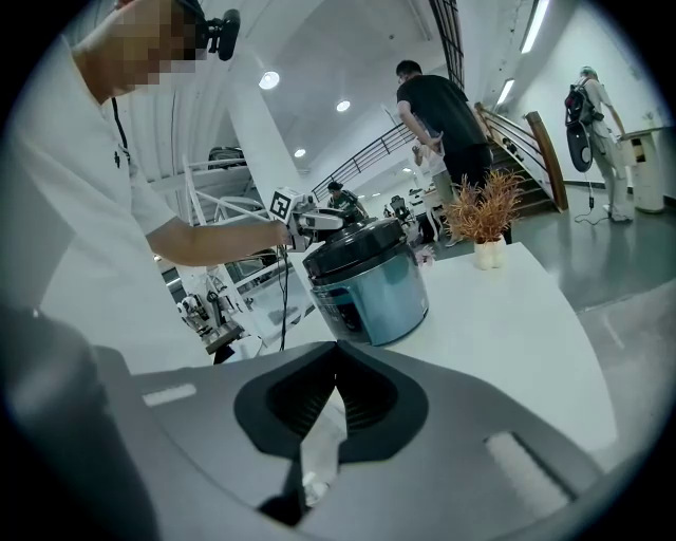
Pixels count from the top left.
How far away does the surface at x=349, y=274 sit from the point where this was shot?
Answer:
0.263m.
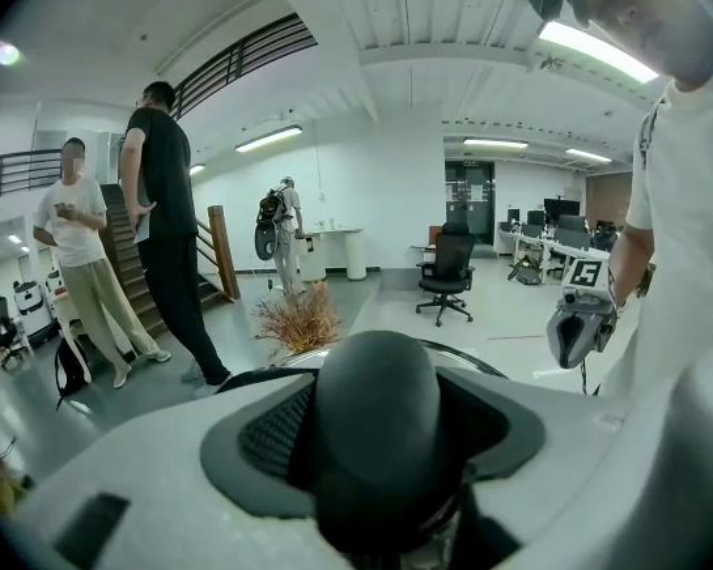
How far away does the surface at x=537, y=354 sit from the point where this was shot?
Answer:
1.317m.
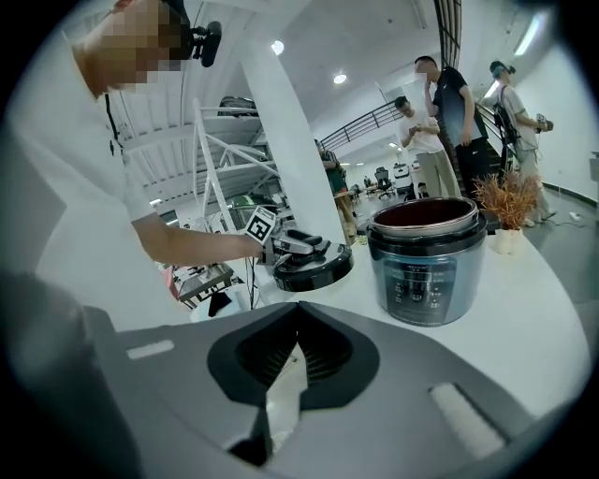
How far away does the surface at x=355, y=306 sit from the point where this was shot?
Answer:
0.355m.
